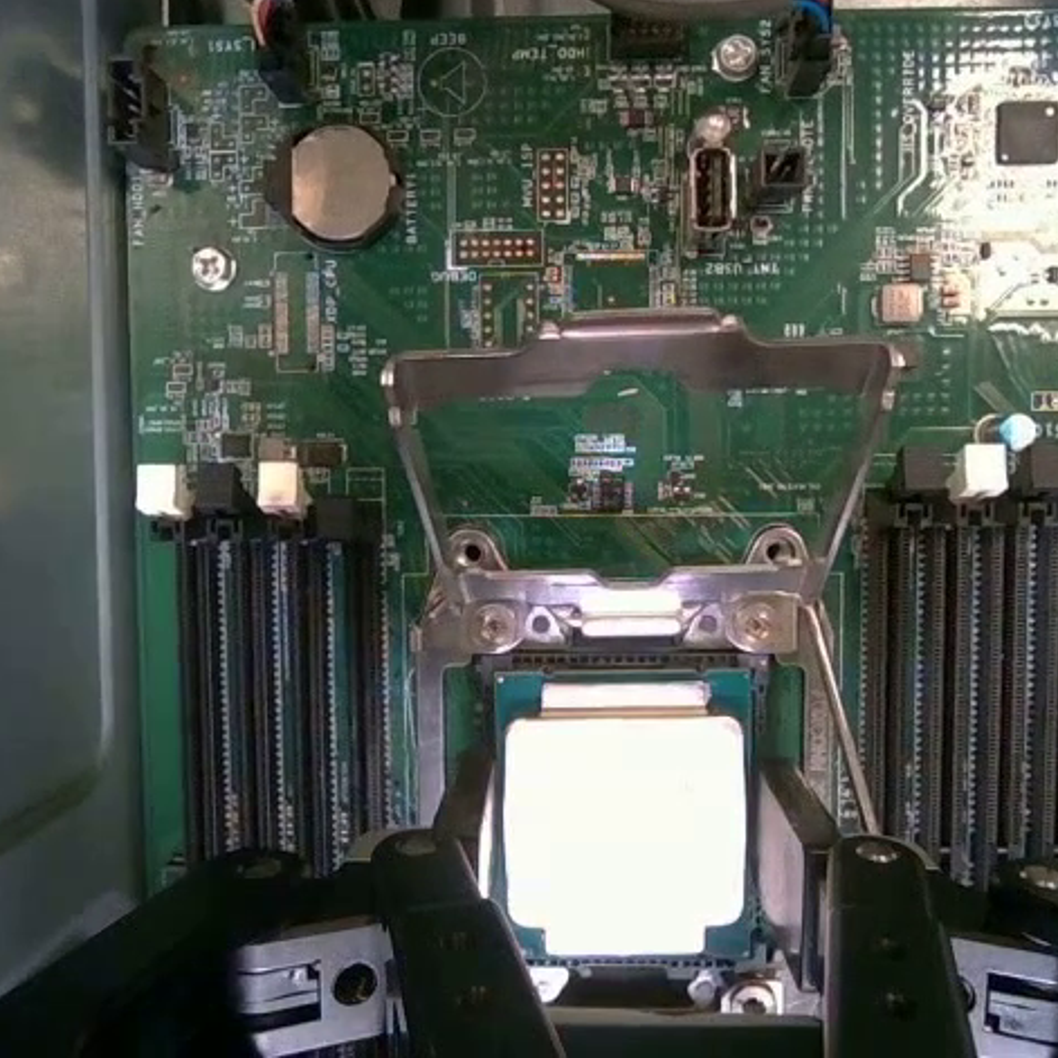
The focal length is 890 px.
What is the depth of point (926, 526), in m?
0.155
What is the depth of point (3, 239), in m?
0.132
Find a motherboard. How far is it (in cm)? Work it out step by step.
Location: (403, 227)
Edges: (689, 28), (689, 827)
Size in pixels = 827 - 28 = 799 px
Physical size ≈ 13.7 cm
Distance = focal length * physical size / size in pixels = 890 * 13.7 / 799 = 15.3 cm
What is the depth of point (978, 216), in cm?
15.5
